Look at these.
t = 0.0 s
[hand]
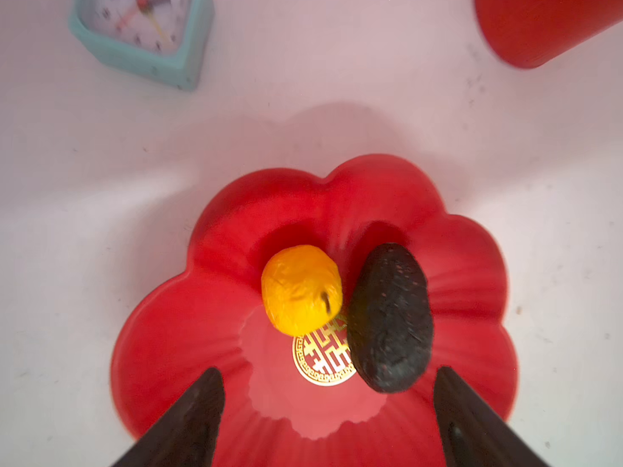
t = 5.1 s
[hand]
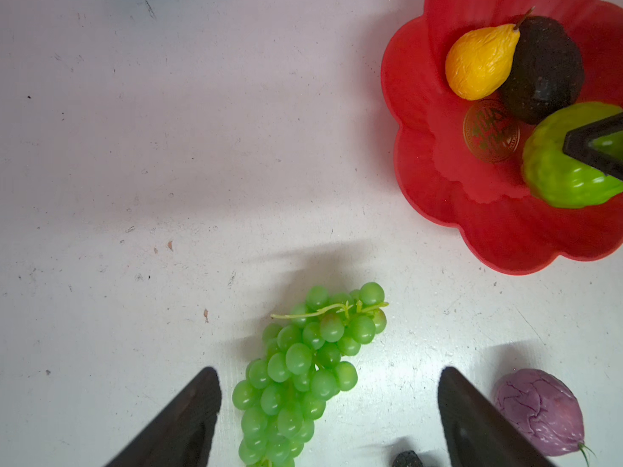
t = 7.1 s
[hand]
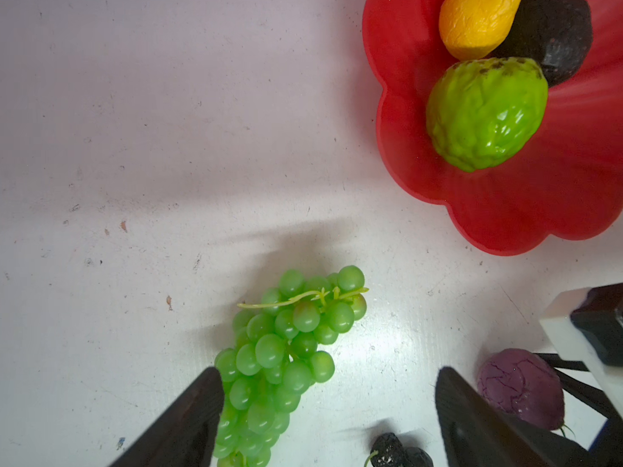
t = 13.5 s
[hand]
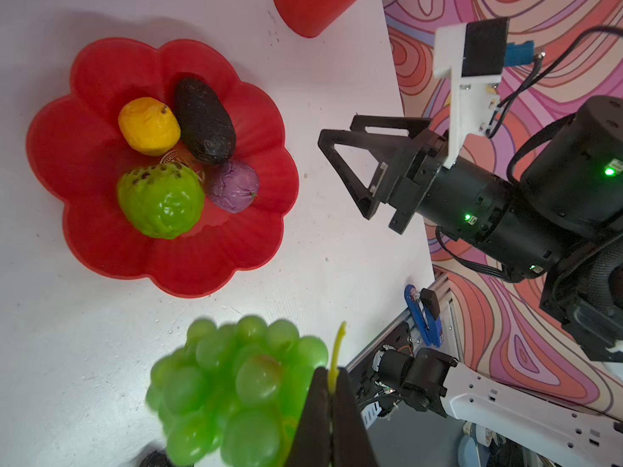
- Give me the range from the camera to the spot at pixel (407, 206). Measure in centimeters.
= 21.6
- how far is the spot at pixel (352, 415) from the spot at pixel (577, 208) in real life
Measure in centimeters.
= 19.5
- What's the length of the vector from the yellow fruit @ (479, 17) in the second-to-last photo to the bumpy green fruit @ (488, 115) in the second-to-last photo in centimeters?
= 7.8
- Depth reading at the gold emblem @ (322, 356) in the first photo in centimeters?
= 22.1
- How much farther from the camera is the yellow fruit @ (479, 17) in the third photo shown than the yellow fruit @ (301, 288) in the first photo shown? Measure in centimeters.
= 3.7
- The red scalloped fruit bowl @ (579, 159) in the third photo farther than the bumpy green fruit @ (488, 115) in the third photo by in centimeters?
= 5.6
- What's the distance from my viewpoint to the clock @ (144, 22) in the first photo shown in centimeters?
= 16.2
